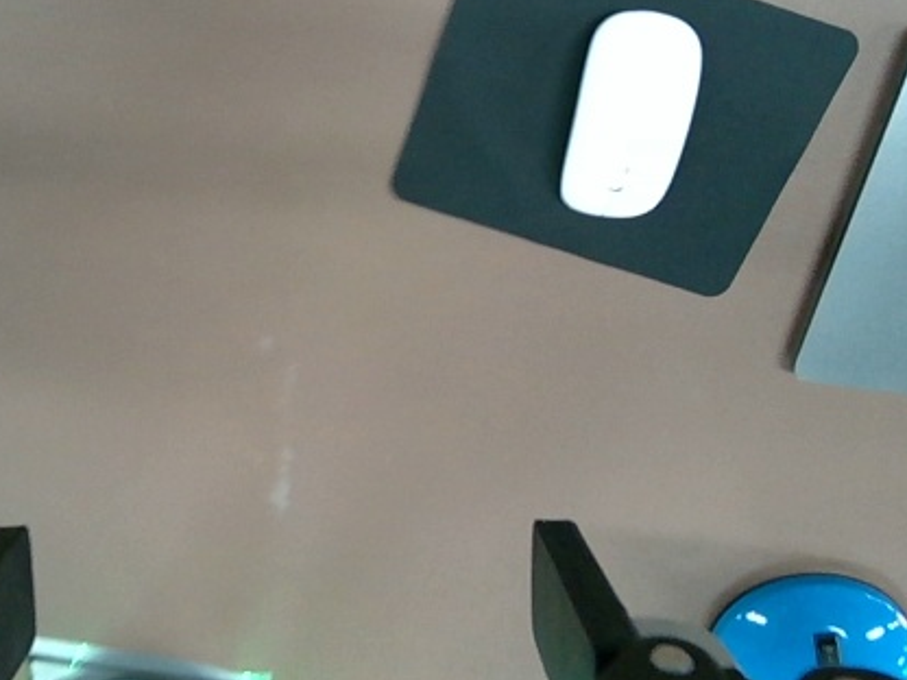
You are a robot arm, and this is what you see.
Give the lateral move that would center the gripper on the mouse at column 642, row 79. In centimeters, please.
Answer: right by 16.1
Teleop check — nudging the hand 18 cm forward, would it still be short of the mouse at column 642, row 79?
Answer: yes
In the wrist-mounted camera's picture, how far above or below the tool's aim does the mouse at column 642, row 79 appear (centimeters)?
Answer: up by 10.9
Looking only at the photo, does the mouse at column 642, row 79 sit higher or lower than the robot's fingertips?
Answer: higher
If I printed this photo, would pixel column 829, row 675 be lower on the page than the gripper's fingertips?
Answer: yes
